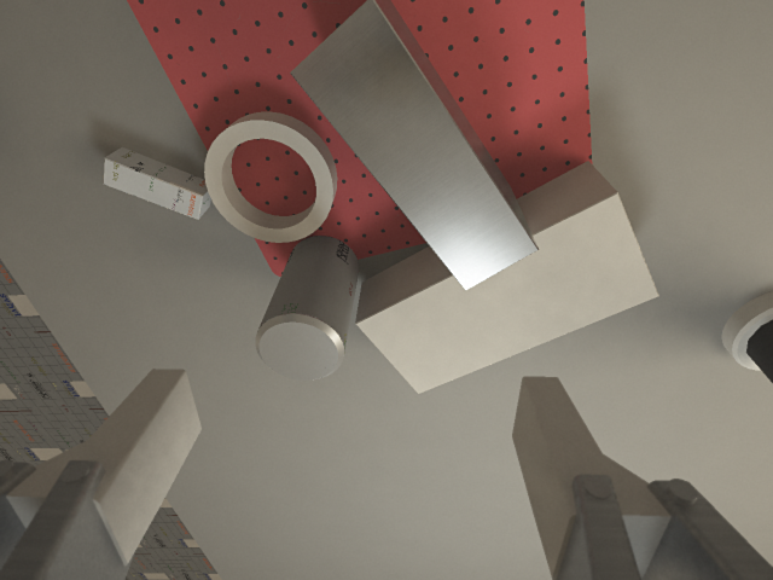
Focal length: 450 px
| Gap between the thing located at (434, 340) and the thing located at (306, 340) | 7 mm |
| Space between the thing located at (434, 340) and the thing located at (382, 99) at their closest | 9 mm |
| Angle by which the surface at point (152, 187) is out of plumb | 90° |
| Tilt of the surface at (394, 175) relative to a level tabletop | 0° |
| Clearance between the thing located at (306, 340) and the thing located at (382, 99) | 90 mm |
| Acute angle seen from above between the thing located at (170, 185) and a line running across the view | 23° |
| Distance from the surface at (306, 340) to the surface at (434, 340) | 122 mm |
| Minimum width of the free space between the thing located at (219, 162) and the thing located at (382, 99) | 45 mm |
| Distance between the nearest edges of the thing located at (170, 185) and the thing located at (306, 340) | 81 mm |
